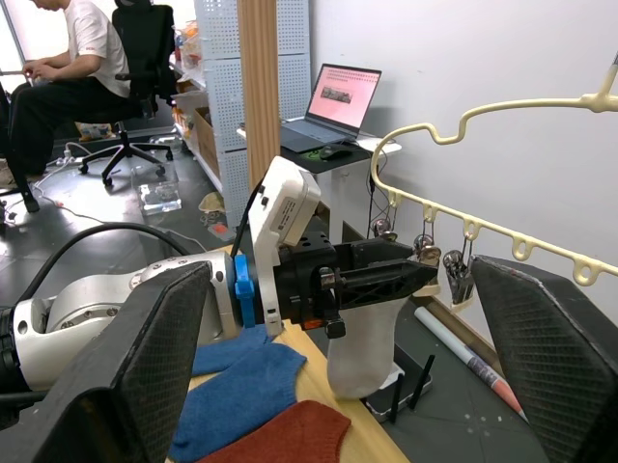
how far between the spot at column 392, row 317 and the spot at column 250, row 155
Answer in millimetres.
303 millimetres.
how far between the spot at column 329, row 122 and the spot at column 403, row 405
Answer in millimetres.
991 millimetres.
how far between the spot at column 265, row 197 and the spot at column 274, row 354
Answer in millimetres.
287 millimetres.
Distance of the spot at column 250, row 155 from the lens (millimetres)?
523 millimetres.
